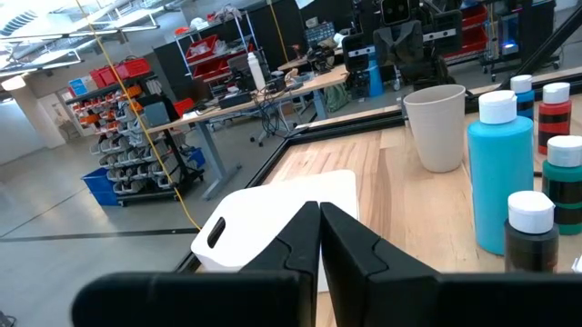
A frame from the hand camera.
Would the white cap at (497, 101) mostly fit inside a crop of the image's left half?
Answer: No.
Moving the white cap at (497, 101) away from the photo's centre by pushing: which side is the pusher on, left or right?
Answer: Left.
